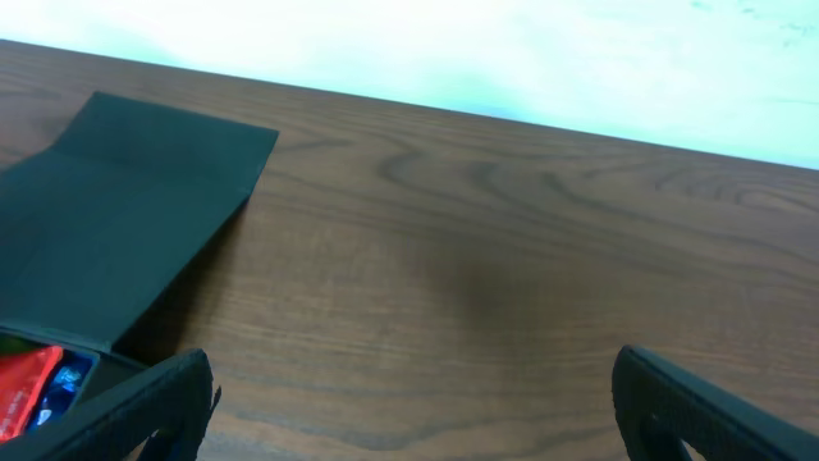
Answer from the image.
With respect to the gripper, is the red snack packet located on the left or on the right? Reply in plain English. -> Relative to my fingers, the red snack packet is on my left.
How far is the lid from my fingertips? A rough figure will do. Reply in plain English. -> Distance from the claw tips to the lid is estimated at 0.37 m.
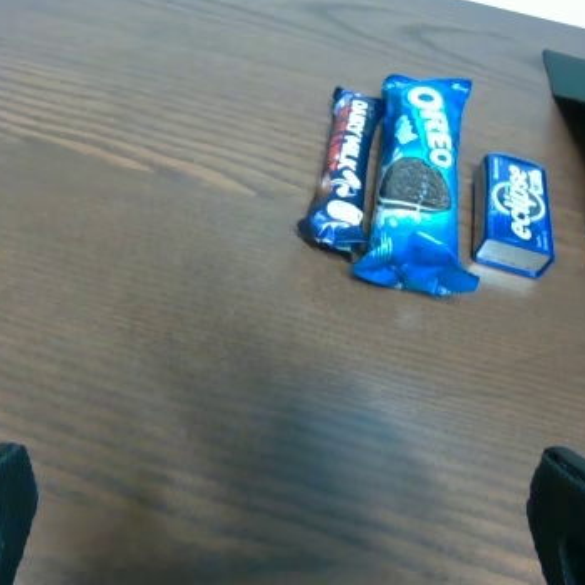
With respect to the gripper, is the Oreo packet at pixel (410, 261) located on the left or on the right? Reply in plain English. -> Relative to my fingers, the Oreo packet at pixel (410, 261) is on my right.
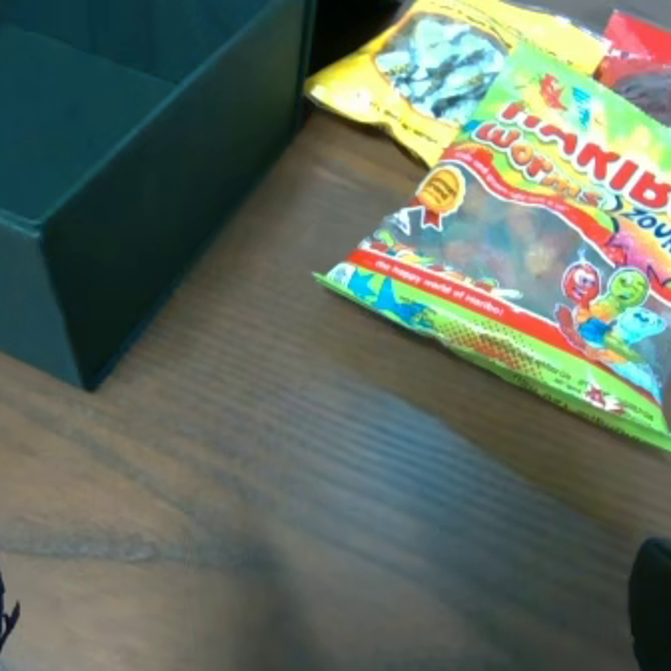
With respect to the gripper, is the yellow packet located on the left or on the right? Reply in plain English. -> Relative to my fingers, the yellow packet is on my right.
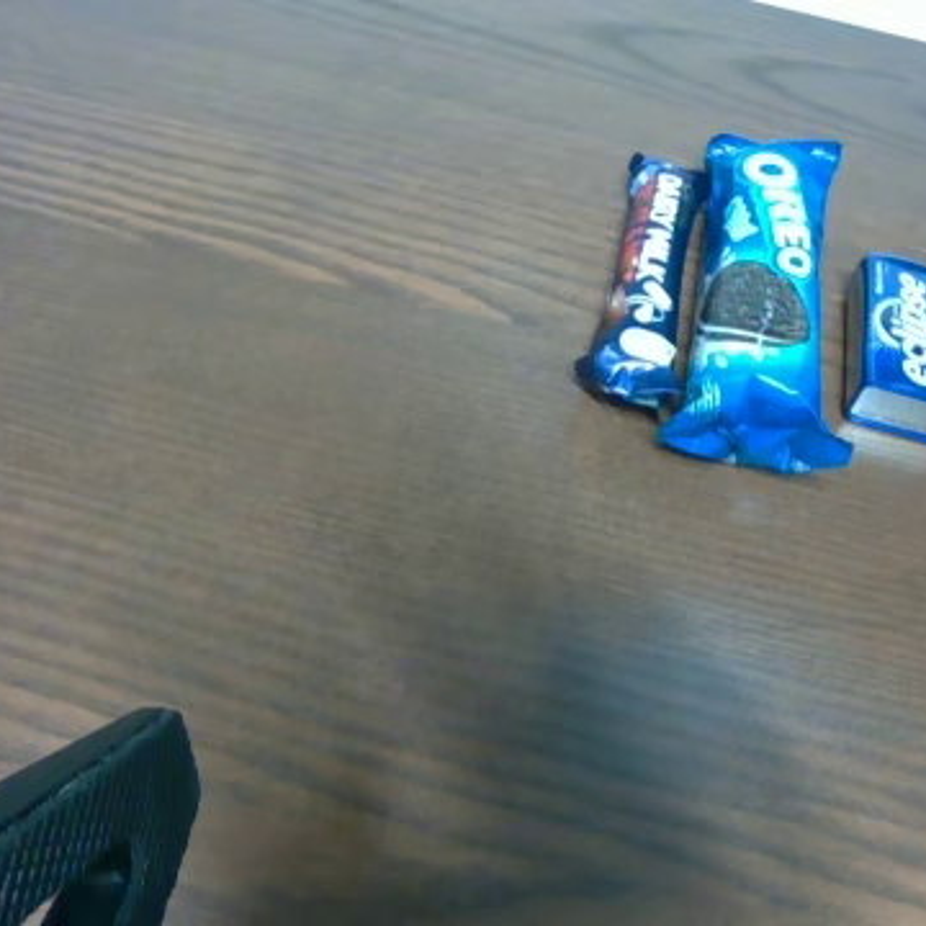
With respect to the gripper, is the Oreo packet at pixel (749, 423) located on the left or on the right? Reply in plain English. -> Relative to my fingers, the Oreo packet at pixel (749, 423) is on my right.
